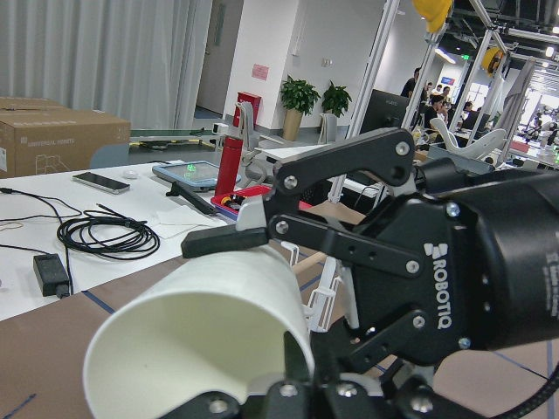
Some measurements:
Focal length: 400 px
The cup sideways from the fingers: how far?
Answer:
The lateral shift required before the jaws line up with the cup is 50 mm to the left.
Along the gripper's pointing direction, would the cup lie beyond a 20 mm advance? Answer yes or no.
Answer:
yes
